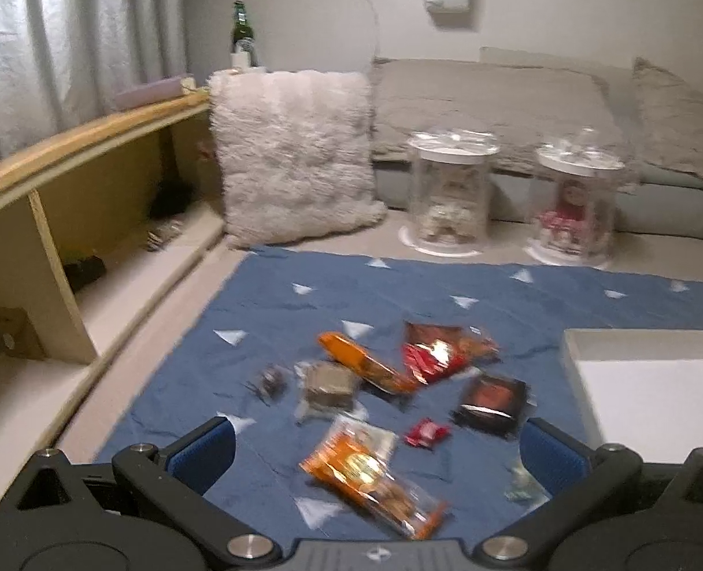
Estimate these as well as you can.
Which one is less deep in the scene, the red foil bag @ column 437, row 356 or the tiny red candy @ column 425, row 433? the tiny red candy
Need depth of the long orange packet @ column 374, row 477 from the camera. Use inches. 14.2 inches
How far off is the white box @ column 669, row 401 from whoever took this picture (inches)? 17.1 inches
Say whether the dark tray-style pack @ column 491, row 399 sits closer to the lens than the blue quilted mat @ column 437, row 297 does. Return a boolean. true
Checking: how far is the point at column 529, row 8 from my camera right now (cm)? 100.9 centimeters
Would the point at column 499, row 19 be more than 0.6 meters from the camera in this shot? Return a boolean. true
